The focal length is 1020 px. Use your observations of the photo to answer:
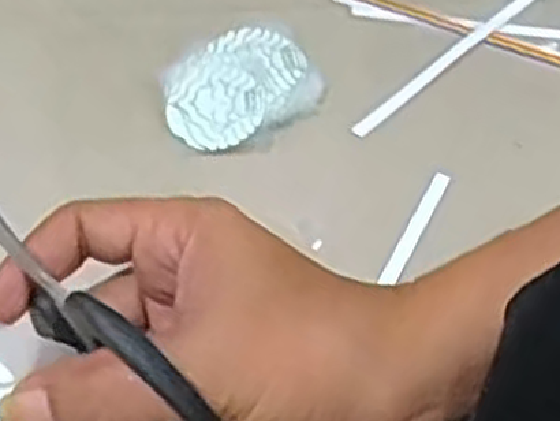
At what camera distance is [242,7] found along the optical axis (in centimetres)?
76.7

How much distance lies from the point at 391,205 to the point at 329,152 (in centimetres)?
5.6

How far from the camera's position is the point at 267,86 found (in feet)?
2.319

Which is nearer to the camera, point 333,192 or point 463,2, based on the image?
point 333,192

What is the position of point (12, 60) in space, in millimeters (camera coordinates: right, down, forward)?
(-192, -108, 725)

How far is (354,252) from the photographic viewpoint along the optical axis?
2.223ft

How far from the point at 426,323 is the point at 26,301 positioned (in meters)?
0.135

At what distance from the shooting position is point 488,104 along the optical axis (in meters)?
0.737

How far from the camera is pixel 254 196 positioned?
0.678m

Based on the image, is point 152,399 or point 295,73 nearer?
point 152,399

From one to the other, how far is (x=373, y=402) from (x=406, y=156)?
0.395 metres

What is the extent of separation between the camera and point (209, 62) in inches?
28.18

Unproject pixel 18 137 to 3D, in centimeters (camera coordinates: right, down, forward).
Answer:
(-17.9, -5.0, 69.2)

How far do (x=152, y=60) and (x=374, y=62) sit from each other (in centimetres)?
16.4

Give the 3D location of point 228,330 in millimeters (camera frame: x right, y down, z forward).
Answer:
(-16, 38, 327)

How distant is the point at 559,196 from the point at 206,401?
45.2 cm

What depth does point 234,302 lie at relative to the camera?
331 mm

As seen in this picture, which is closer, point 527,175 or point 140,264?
point 140,264

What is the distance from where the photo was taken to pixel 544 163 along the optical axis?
724 millimetres

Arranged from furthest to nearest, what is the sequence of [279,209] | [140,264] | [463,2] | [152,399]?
[463,2]
[279,209]
[140,264]
[152,399]

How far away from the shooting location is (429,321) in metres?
0.342

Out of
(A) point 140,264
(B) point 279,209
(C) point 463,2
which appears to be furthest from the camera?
(C) point 463,2

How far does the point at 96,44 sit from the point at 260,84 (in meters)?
0.131
